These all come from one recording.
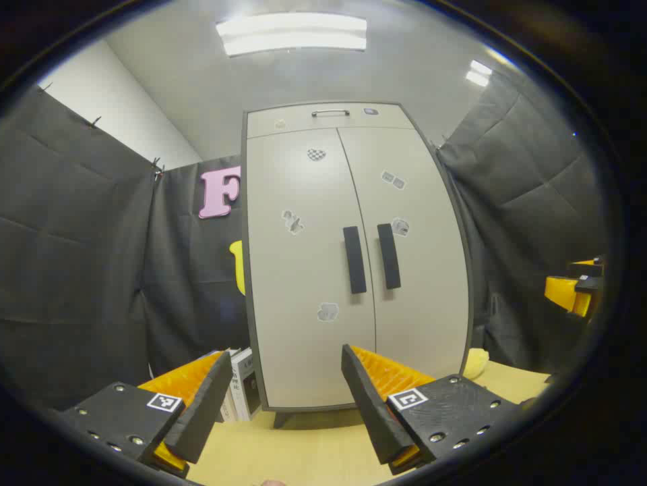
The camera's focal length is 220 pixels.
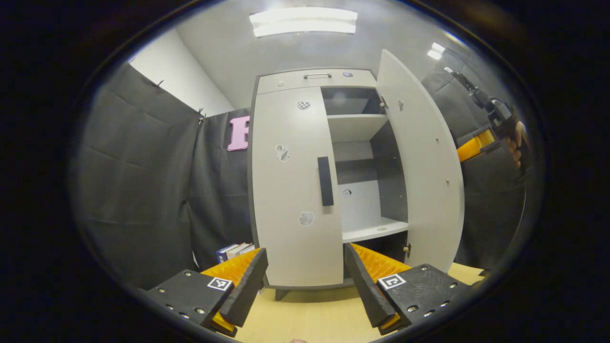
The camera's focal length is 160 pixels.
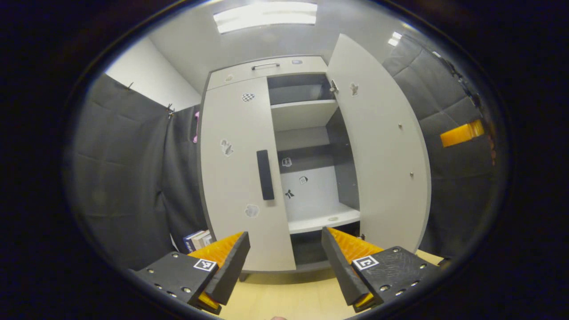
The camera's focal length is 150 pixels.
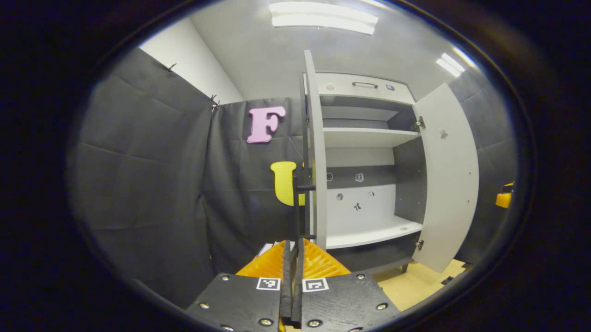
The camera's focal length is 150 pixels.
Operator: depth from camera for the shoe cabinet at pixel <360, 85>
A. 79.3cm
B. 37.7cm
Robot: B
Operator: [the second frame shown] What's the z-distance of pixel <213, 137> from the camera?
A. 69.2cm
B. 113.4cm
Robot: B
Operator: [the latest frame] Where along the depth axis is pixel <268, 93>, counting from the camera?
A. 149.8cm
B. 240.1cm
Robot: B
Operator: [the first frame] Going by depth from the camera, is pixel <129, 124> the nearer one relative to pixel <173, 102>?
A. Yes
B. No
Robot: A
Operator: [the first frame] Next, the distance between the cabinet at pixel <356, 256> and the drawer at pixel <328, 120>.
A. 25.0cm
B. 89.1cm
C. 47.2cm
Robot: C
